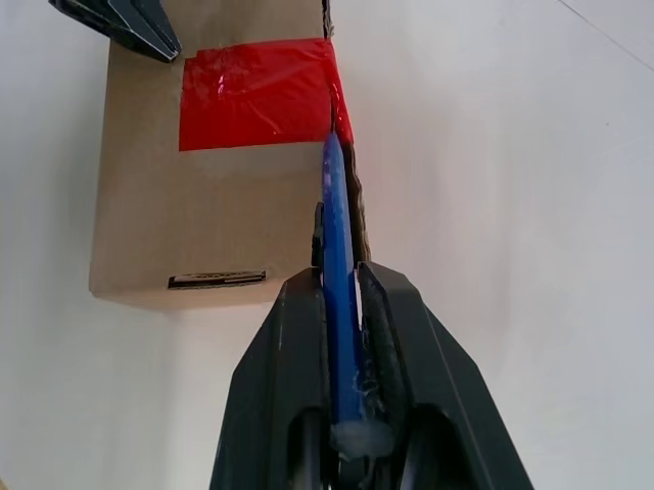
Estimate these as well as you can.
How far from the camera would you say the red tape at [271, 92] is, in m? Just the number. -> 0.148
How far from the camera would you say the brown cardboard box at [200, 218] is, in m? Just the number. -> 0.136
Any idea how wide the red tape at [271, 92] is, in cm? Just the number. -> 5.9
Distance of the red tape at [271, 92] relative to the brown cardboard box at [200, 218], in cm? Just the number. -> 5.3
